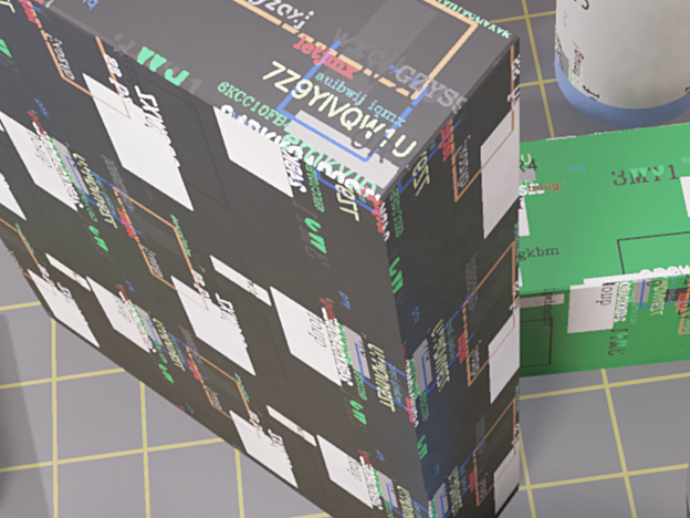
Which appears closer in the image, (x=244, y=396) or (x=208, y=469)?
(x=244, y=396)

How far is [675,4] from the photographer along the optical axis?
0.583 meters

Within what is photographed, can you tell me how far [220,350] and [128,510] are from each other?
13.3 centimetres

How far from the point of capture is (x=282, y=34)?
33.5 cm

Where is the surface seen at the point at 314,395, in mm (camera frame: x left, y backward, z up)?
(10, -461, -43)

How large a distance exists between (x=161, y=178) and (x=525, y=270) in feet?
0.633

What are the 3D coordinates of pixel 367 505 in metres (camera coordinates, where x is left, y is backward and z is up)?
(-0.008, -0.529, -0.088)

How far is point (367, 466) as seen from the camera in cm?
48.6

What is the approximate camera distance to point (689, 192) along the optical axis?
21.75 inches

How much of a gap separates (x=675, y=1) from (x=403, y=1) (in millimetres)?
275

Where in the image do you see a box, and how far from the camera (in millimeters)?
(634,248), 544 millimeters

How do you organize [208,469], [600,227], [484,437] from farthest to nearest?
[208,469]
[600,227]
[484,437]

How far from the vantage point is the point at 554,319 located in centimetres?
56.0

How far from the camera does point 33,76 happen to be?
394mm

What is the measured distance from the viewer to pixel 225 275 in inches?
16.62

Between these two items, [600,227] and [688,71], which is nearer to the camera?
[600,227]

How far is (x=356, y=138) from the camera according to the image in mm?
319

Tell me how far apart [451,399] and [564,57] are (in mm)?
257
